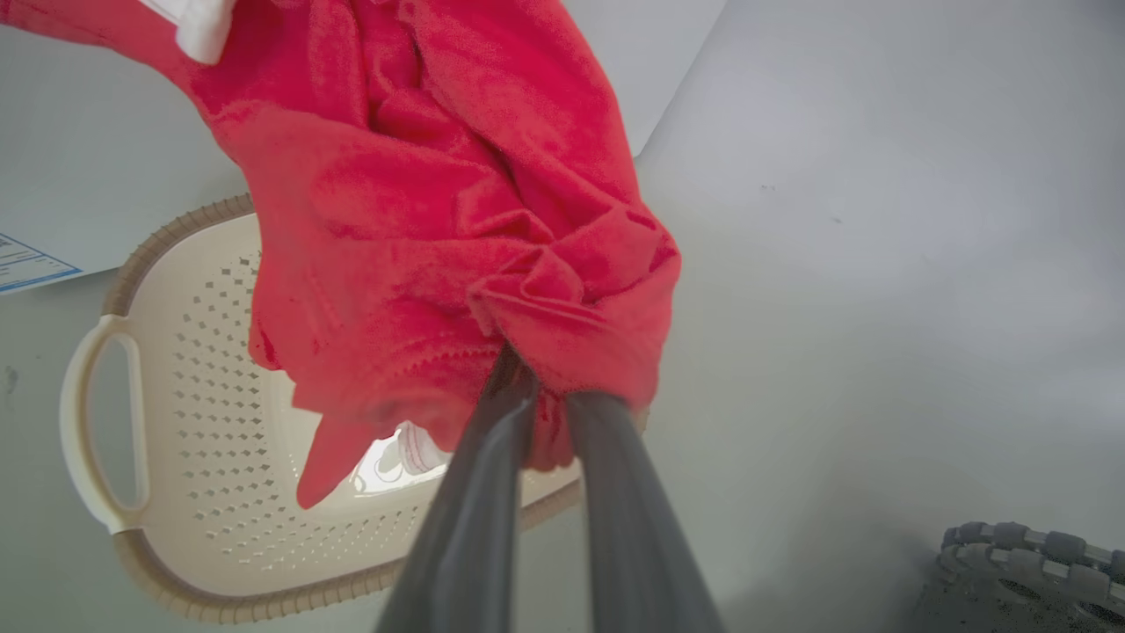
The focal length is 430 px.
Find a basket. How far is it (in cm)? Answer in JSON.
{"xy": [212, 352], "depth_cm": 27.8}
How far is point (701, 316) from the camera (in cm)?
46.2
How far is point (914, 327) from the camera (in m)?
0.492
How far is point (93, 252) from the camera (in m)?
0.350
